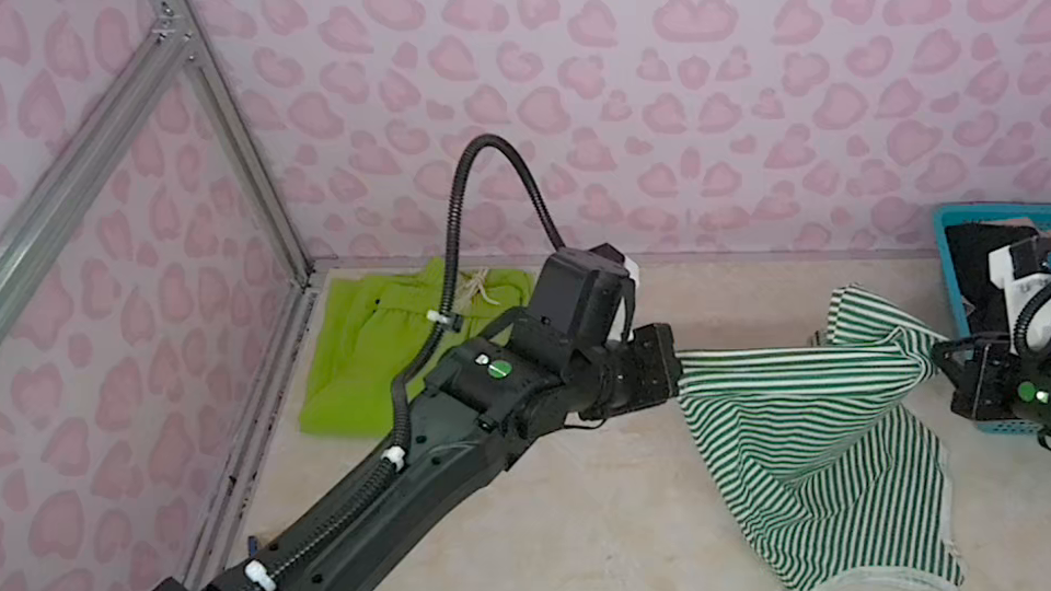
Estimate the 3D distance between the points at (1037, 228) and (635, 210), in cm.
56.2
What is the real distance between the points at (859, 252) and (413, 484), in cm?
93.2
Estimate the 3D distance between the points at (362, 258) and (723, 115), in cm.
59.5
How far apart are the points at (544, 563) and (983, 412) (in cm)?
51.5
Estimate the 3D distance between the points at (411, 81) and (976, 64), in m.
0.715
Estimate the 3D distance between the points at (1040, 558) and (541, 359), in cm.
66.8
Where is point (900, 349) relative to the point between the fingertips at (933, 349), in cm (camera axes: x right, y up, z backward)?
-2.8, 0.0, -0.6
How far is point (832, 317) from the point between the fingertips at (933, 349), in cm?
10.2
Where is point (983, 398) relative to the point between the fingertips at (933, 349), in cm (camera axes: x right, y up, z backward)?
0.5, -3.7, 10.1
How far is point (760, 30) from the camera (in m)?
0.999
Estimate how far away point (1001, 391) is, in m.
0.644
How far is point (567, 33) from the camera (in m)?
0.997
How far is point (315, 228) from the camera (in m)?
1.218
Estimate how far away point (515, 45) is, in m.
1.009
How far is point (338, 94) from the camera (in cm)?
105.6
